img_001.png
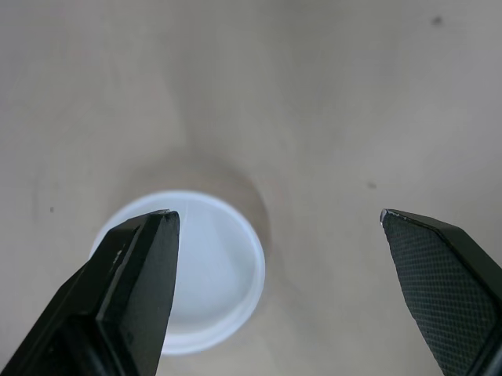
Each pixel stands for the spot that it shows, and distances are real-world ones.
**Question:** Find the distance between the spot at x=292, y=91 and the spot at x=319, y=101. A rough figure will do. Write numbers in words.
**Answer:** One centimetre

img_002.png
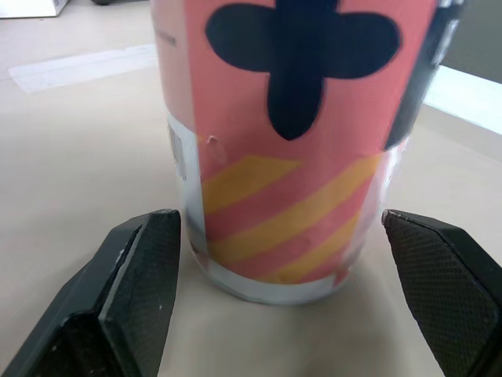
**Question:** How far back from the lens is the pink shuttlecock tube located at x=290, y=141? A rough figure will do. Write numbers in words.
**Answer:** Six centimetres

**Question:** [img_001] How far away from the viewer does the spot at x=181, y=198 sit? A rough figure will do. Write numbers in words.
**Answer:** Eleven centimetres

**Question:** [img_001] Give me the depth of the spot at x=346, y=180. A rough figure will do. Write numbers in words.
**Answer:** Eleven centimetres

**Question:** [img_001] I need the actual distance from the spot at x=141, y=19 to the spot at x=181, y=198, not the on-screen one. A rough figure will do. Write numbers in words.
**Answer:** Six centimetres

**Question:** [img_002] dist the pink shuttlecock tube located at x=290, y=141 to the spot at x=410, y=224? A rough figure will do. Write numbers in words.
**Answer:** Five centimetres

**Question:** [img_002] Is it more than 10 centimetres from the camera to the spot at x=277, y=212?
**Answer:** Nope

